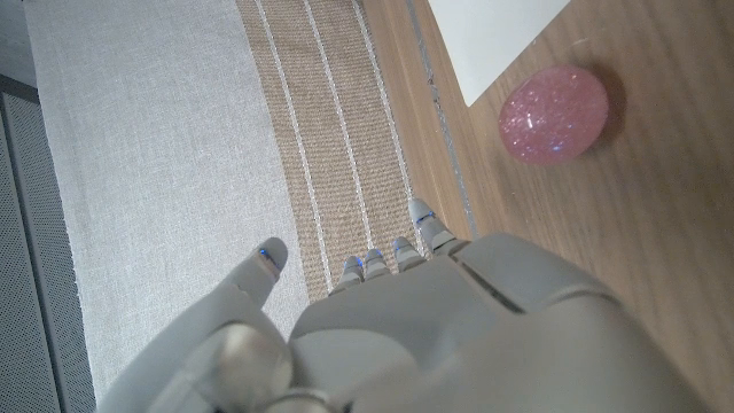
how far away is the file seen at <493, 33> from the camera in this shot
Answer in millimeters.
174
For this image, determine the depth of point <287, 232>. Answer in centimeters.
59.3
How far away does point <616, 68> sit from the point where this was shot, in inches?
4.2
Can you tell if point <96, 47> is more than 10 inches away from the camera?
Yes
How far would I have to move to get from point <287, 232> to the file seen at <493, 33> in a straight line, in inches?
20.3
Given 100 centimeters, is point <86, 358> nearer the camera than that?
Yes
